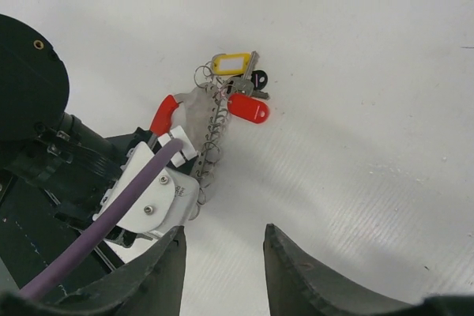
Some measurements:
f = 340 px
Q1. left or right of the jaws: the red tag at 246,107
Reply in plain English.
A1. To grasp the red tag at 246,107, the jaws have to slide right.

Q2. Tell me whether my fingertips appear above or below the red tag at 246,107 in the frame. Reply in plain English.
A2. In the frame, the fingertips are below the red tag at 246,107.

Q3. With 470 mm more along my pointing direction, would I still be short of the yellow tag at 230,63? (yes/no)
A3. No

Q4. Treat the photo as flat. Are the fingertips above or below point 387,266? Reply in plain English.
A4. In the photo, the fingertips are above point 387,266.

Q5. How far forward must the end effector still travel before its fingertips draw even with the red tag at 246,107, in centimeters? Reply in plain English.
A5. In the gripper's forward direction, the gap from the tips to the red tag at 246,107 measures 20.7 cm.

